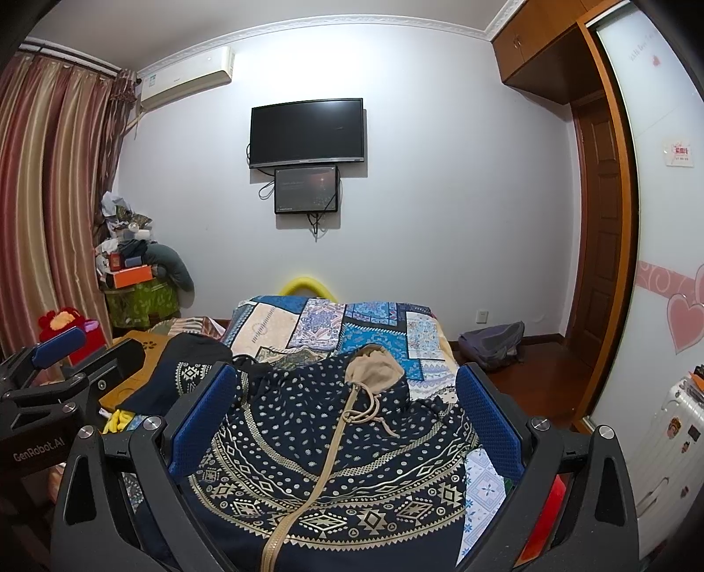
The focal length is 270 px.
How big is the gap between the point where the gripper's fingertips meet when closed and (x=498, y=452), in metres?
0.081

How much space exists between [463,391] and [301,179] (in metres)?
1.582

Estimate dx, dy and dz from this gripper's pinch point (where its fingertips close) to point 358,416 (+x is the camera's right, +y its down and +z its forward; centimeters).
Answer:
(2.7, 19.4, 33.8)

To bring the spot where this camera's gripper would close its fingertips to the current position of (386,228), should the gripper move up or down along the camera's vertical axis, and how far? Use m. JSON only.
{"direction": "up", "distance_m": 0.428}

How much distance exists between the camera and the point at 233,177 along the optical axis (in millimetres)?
1562

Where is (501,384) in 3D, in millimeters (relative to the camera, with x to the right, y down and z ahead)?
(930, 545, 1333)

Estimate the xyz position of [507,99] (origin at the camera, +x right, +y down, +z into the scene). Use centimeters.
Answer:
(118.7, -139.2, 131.3)

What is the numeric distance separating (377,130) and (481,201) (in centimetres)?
80.7

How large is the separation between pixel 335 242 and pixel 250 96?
3.937 feet

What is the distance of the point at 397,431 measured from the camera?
427 mm

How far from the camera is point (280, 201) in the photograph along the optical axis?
1.529 metres

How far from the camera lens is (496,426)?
0.075 meters

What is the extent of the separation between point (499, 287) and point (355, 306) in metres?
1.270

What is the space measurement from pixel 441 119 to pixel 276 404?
5.862 feet

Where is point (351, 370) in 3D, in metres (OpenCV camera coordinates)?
(0.019, 0.187, 0.631)

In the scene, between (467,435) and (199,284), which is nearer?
(467,435)

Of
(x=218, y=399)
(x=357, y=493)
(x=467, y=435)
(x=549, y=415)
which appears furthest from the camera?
(x=549, y=415)

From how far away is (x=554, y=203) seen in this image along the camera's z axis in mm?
1496

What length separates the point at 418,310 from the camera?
102.7 cm

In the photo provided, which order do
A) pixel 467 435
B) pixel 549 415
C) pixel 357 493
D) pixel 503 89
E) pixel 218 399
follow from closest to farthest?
1. pixel 218 399
2. pixel 357 493
3. pixel 467 435
4. pixel 549 415
5. pixel 503 89

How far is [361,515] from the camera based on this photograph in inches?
8.53

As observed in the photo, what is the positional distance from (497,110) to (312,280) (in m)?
1.789

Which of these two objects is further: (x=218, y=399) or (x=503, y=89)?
(x=503, y=89)

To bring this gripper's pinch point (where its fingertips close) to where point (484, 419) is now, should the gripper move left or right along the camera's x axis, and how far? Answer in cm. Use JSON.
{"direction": "right", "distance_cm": 5.2}

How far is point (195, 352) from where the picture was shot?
596 millimetres

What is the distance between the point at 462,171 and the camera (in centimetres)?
149.7

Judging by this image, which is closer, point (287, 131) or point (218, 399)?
point (218, 399)
